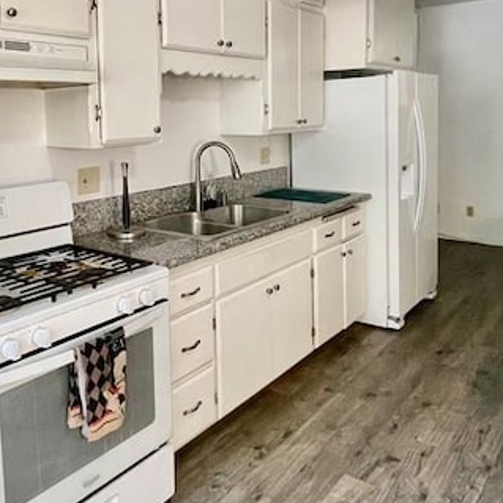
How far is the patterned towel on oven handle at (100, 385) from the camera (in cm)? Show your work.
Endpoints: (100, 335), (94, 442)
Real size ≈ 32.6 cm
Apparent size = sqrt((100 - 94)^2 + (442 - 335)^2) = 107 px
Focal length ≈ 570 px
Depth = focal length * real size / apparent size = 570 * 32.6 / 107 = 173.7 cm
